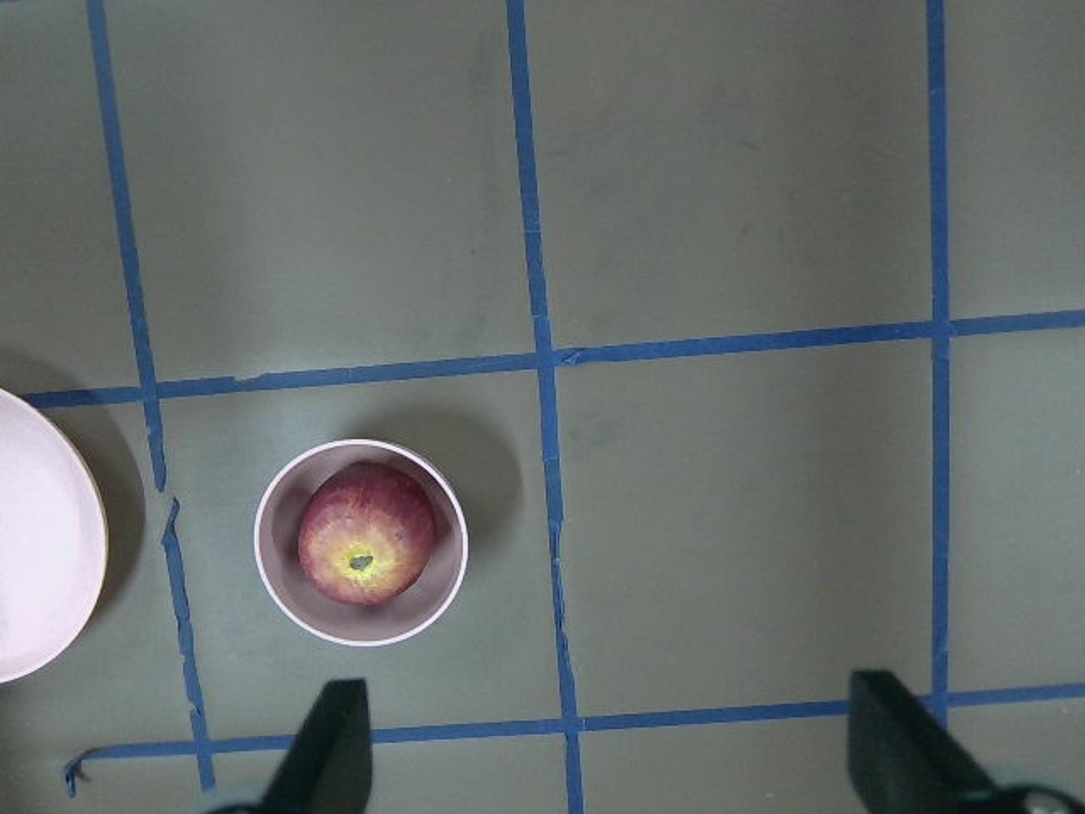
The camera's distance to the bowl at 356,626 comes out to 46 centimetres.
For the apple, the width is 7 centimetres.
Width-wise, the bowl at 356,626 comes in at 12 centimetres.
